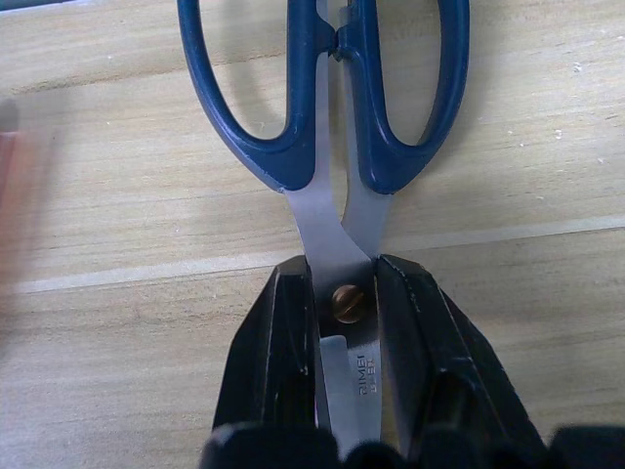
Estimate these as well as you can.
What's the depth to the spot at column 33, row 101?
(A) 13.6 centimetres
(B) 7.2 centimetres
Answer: A
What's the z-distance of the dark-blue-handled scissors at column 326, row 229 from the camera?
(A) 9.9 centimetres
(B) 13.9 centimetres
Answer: A
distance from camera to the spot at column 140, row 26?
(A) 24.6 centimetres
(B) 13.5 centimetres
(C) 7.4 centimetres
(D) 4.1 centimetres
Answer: B
